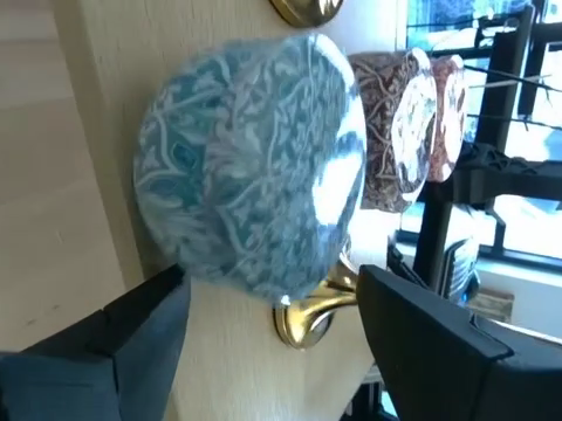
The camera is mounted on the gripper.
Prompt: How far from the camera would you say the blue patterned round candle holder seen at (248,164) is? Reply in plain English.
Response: Approximately 7.7 centimeters.

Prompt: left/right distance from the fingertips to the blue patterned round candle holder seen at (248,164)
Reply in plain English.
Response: For the blue patterned round candle holder seen at (248,164): 0.8 centimeters left.

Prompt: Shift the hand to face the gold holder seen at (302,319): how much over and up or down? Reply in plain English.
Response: Slide 1.9 centimeters right and 4.7 centimeters down.

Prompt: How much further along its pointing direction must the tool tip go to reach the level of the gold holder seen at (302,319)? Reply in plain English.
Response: Roughly 4.6 centimeters.

